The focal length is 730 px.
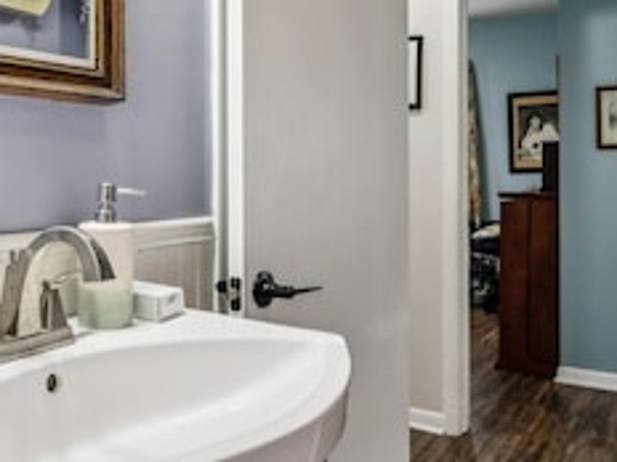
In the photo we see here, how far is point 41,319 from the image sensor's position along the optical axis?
0.93 m

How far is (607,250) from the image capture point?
3777mm

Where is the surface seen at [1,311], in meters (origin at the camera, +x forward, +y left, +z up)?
(0.90, 0.40, -0.10)

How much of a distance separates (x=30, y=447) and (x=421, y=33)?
2.67 m

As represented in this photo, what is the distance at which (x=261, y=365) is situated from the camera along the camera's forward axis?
1.03m

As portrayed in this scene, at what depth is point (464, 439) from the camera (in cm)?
313

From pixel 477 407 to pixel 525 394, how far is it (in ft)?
1.14

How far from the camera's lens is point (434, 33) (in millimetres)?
3099

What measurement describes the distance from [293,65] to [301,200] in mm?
272

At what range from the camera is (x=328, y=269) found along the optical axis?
5.13 feet

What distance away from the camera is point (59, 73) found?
1.08 metres

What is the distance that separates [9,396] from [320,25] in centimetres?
102

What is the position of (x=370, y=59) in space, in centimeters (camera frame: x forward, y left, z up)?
(173, -14, 41)

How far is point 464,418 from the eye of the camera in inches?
126

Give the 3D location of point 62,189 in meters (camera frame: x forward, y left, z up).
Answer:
(1.13, 0.40, 0.07)

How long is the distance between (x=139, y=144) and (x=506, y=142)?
5.54m

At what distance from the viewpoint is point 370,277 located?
1.73 meters

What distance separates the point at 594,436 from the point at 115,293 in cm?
272
